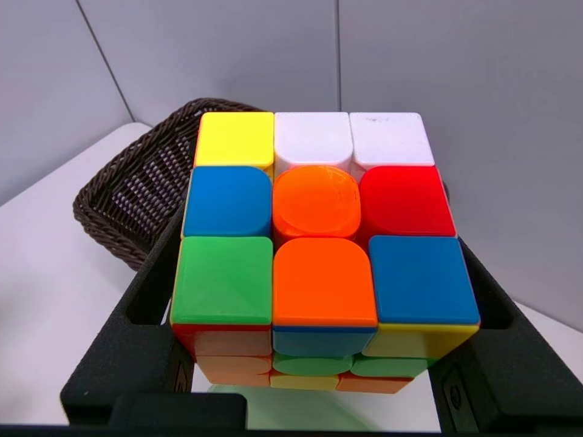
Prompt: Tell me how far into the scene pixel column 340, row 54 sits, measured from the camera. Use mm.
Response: 315 mm

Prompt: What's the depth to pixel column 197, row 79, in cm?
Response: 45.5 cm

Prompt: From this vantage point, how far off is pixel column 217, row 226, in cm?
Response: 7.9 cm

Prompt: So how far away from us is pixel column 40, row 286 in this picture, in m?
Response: 0.421 m

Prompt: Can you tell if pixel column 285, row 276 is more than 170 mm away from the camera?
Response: no

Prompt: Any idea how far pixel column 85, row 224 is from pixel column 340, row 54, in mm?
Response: 259 mm

